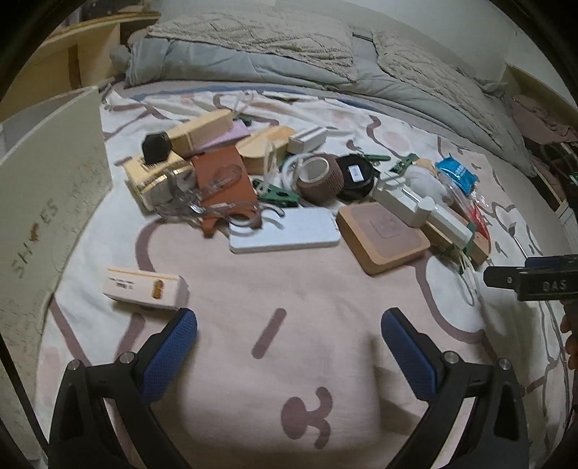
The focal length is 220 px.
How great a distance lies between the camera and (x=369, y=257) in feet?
0.505

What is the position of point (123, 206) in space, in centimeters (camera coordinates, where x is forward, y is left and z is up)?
(16.6, 15.3, 3.9)

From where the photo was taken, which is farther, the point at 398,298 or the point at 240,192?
the point at 240,192

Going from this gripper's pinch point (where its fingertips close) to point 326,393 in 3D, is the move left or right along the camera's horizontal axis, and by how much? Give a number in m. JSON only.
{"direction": "right", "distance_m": 0.022}

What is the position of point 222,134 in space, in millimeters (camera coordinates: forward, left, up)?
(228, 75, 132)

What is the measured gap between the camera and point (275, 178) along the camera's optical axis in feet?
0.675

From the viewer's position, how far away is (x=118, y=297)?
0.353 feet

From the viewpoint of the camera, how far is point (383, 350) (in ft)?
0.397

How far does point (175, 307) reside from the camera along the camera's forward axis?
111mm

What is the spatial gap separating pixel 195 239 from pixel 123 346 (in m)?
0.094

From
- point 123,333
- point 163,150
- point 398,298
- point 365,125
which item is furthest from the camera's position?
point 365,125

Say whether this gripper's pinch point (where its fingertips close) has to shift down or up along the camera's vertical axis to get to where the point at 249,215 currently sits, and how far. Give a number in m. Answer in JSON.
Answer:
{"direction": "up", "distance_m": 0.059}

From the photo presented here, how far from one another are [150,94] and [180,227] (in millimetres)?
428

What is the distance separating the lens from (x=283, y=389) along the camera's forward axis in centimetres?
10.3

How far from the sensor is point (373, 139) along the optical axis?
0.302 m

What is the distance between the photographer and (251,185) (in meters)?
0.180

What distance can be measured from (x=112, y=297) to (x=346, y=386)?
0.508ft

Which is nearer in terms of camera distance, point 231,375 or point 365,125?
point 231,375

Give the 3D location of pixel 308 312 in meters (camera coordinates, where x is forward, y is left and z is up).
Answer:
(0.134, -0.013, -0.040)

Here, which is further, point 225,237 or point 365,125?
point 365,125

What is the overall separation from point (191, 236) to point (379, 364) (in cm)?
15.7

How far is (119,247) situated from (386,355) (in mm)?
209

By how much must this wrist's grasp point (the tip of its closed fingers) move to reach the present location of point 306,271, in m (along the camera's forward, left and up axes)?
(0.022, -0.014, 0.018)

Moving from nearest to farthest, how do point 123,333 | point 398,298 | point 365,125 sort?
point 123,333 < point 398,298 < point 365,125

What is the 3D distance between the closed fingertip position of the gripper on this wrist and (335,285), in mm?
39

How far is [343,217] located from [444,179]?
0.597 ft

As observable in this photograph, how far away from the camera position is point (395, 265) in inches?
6.35
